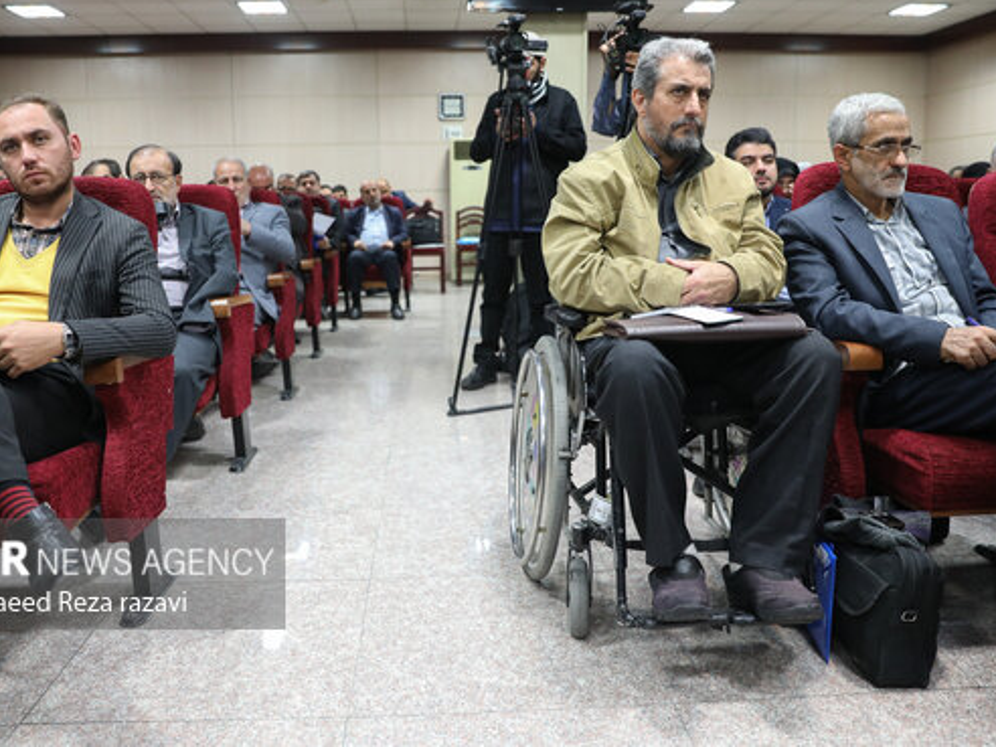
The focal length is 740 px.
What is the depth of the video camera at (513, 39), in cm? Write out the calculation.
Endpoints: (486, 49), (547, 43)
Physical span ≈ 22.7 cm
Apparent span = √((547 − 486)² + (49 − 43)²) = 61 px
Distance from the camera = focal length × physical span / apparent span = 740 × 22.7 / 61 = 275.4 cm
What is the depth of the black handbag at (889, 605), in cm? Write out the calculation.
Endpoints: (867, 503), (890, 689)
Physical span ≈ 34.3 cm
Apparent span = √((890 − 867)² + (689 − 503)²) = 187 px
Distance from the camera = focal length × physical span / apparent span = 740 × 34.3 / 187 = 135.7 cm
